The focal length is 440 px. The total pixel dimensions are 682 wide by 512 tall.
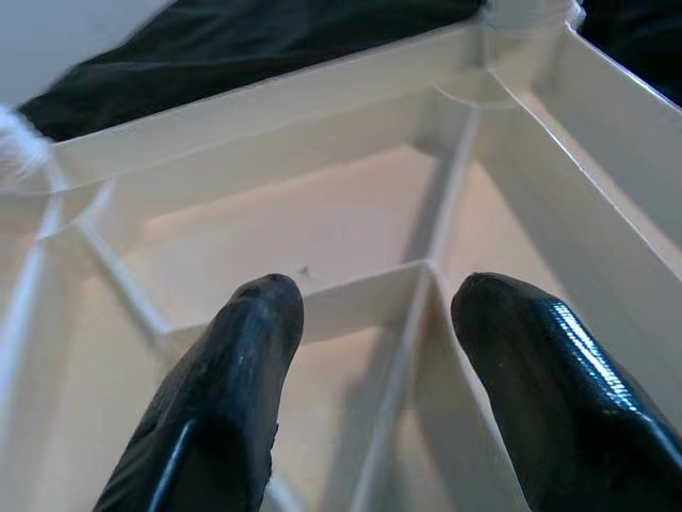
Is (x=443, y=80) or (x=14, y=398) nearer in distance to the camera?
(x=14, y=398)

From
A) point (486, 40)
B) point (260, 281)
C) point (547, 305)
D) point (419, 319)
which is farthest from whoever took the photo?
point (486, 40)

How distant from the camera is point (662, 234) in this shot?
140mm

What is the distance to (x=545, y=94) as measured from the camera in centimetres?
19.8

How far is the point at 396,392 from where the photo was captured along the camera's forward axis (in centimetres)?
12.6

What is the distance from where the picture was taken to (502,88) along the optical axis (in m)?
0.188

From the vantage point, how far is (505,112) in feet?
0.588

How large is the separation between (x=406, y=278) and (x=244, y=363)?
8.1 cm

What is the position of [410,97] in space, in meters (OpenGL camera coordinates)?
(0.030, 0.073, -0.196)

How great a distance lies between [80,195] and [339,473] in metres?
0.186

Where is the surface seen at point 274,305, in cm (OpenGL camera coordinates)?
(-1.4, -0.9, -8.2)

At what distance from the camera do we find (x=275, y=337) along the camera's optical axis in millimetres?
77

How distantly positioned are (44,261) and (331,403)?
15.2cm

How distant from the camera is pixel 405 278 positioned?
0.137 meters

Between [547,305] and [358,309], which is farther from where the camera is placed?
[358,309]

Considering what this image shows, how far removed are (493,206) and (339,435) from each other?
10.2 centimetres

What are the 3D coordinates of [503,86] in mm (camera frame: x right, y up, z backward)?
(70, 76, -189)

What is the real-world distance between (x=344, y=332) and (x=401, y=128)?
0.343 feet

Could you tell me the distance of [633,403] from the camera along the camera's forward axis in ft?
0.185

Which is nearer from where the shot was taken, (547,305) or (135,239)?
(547,305)

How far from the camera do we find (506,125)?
0.180m

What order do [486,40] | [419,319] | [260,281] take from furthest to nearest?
[486,40] → [419,319] → [260,281]
